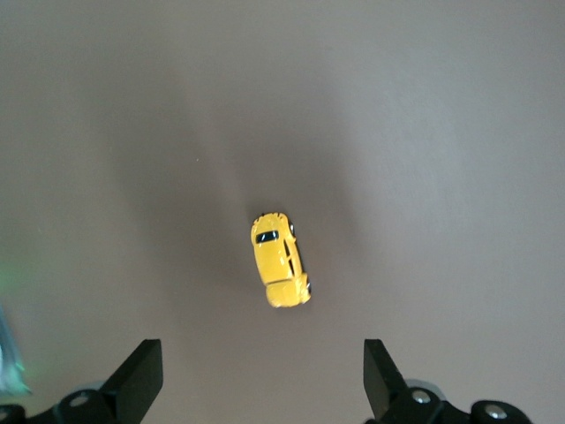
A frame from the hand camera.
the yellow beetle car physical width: 4.7 cm
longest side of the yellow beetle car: 10.5 cm
